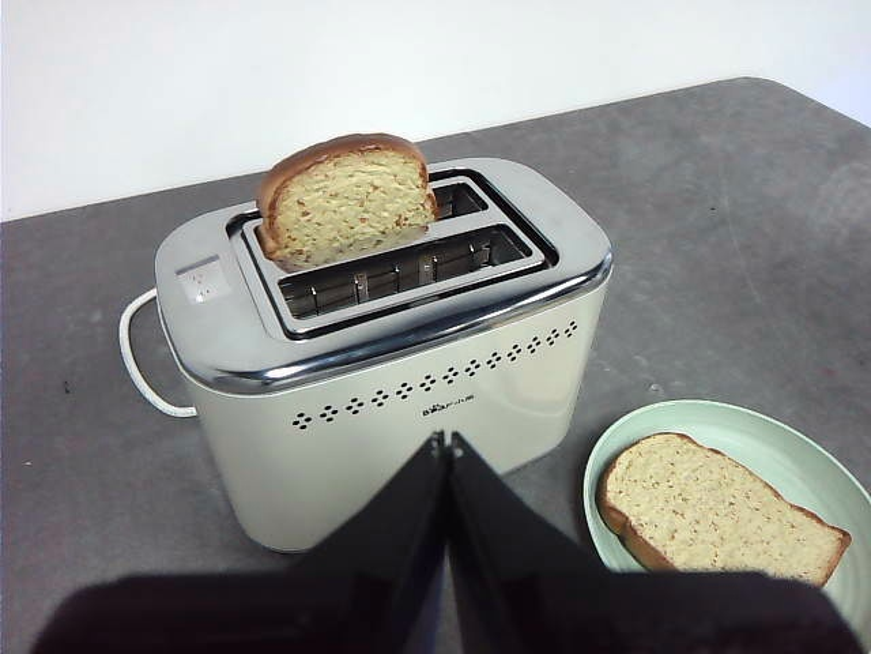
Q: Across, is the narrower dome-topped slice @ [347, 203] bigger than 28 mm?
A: Yes.
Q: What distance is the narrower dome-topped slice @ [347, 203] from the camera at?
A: The narrower dome-topped slice @ [347, 203] sits about 35.5 cm away.
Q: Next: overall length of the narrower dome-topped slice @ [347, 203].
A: 9.9 cm, roughly.
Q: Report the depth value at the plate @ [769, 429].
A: It's 46.3 cm away.
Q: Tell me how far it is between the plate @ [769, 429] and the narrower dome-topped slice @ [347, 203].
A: Approximately 34.9 cm.
